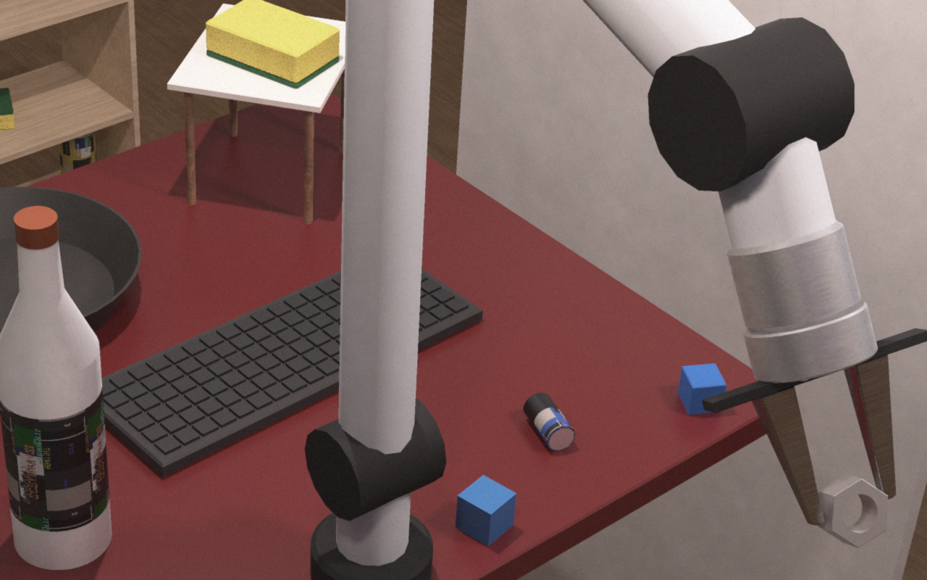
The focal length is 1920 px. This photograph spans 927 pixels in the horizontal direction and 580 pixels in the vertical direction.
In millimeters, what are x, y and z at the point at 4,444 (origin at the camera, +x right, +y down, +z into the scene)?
(-345, 116, 1441)

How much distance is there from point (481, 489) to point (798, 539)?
707mm

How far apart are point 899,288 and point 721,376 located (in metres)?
0.301

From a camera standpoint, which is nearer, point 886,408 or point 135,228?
point 886,408

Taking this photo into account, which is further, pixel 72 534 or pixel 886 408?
pixel 72 534

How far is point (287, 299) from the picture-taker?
176.7 cm

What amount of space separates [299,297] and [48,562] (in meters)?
0.391

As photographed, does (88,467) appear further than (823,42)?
Yes

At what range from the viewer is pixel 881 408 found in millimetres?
1016

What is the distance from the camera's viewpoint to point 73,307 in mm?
1390

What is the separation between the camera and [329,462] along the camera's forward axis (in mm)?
1410

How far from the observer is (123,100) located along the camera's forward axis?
2.768 metres

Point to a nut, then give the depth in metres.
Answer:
[869,515], 1.023 metres

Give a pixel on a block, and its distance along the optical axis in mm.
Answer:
(485,510), 1521 mm

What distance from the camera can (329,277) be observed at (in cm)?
180.5

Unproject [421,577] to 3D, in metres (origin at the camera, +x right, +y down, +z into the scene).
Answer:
(-0.032, 0.220, 1.468)

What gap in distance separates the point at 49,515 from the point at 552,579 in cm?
119.4

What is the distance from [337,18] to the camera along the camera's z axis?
4.245 metres

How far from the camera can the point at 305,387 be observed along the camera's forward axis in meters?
1.667
